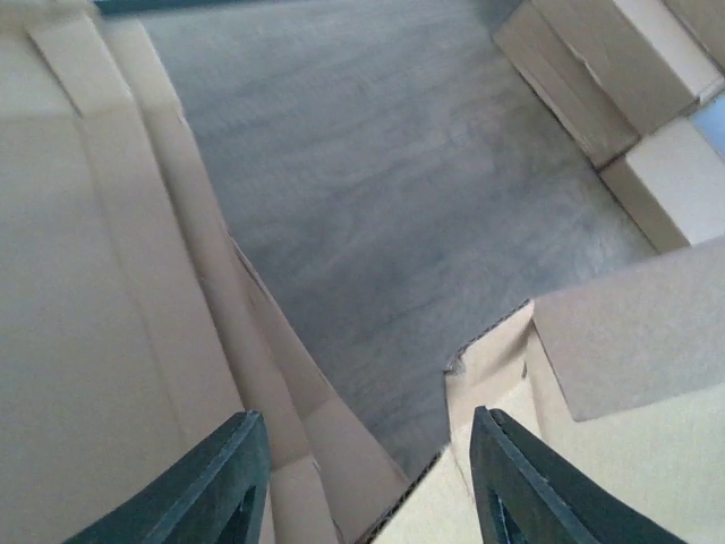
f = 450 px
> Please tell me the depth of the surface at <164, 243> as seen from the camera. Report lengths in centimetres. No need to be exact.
The surface at <164, 243> sits about 21 centimetres away.
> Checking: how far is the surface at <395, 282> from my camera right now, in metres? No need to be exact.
0.30 metres from the camera.
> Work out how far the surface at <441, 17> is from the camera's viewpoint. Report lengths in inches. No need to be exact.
18 inches.
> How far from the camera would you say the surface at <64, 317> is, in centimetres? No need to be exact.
Maybe 19 centimetres.
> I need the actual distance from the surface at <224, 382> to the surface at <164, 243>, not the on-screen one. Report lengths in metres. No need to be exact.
Somewhere around 0.07 metres.
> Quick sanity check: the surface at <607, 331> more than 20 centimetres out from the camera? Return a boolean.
False
